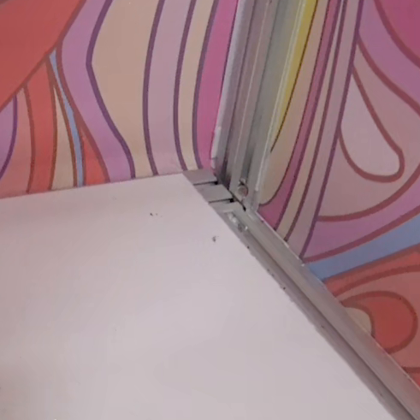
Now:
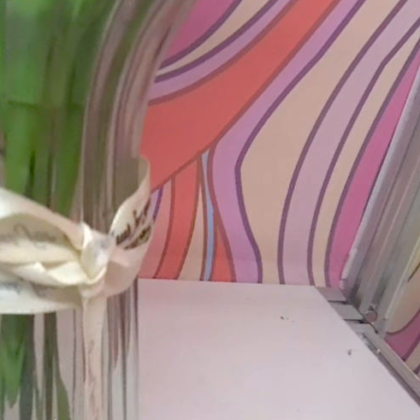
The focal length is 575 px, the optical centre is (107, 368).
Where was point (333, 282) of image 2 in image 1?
[204, 163]
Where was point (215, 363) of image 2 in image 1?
[88, 275]
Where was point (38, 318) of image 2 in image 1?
out of view
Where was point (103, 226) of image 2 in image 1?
out of view
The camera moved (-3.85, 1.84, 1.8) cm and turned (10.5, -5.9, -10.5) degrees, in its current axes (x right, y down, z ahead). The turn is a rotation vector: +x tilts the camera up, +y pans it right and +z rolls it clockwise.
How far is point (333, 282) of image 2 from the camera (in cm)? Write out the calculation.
Same point in image 1: (204, 163)
Lens distortion: small, but non-square pixels can throw off triangulation
Estimated depth ≈ 53.8 cm
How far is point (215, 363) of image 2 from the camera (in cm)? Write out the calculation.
Same point in image 1: (88, 275)
Lens distortion: small, but non-square pixels can throw off triangulation
Estimated depth ≈ 37.6 cm
